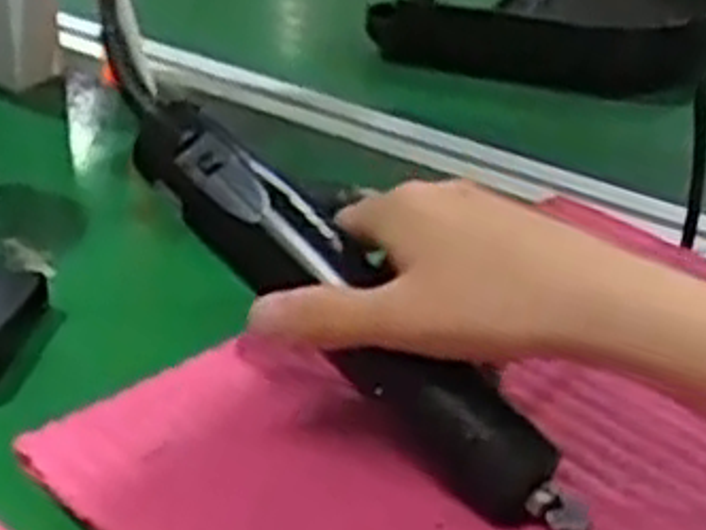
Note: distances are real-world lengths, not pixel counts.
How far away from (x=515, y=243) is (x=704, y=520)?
11.4 cm

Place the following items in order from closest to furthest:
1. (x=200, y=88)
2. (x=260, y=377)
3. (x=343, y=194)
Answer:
(x=260, y=377)
(x=343, y=194)
(x=200, y=88)

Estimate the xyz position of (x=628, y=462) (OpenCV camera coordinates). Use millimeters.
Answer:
(98, 70, 462)

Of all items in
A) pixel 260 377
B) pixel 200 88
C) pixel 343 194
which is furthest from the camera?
pixel 200 88

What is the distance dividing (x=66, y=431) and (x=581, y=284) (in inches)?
7.60

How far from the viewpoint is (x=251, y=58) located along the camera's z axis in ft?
7.457

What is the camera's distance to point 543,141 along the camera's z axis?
0.696 m

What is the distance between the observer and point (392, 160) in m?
0.702

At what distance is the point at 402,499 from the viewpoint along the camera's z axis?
0.446 meters

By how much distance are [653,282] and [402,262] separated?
0.269 ft

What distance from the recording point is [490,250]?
1.390 feet

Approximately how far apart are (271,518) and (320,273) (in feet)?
0.285

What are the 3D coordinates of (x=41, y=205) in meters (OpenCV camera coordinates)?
(-0.157, -0.030, 0.662)

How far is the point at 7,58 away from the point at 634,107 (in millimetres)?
360

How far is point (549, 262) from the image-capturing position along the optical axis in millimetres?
418

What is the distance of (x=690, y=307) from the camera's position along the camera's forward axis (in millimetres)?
403

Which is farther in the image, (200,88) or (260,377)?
(200,88)

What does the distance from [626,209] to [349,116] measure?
16.9cm

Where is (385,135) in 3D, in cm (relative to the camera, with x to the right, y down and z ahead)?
(1.8, -7.0, 70.9)

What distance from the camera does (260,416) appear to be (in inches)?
19.10

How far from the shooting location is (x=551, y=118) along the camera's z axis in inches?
28.89
